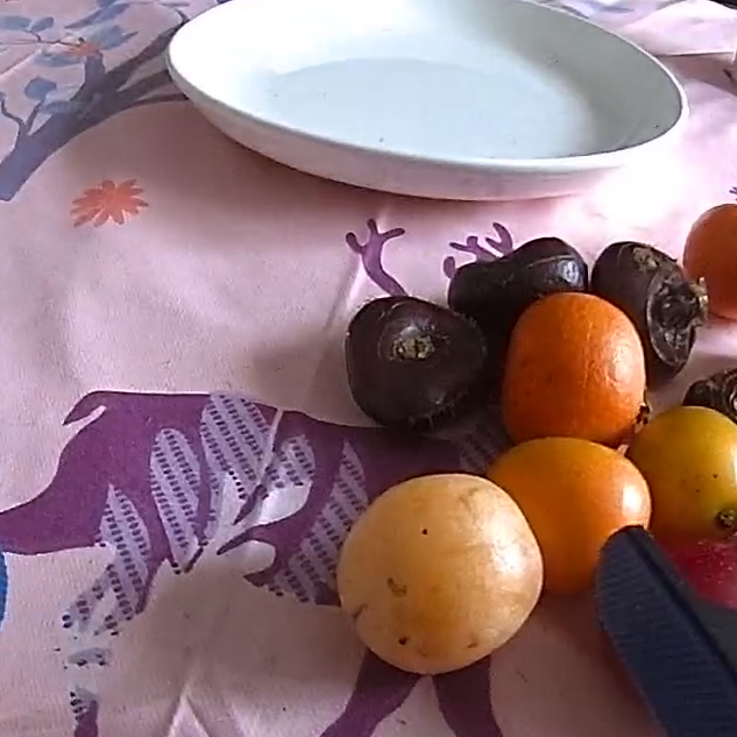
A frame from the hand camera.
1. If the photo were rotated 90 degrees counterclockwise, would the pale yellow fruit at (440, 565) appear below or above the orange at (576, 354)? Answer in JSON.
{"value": "below"}
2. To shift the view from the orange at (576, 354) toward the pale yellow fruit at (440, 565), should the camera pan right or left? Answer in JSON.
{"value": "left"}
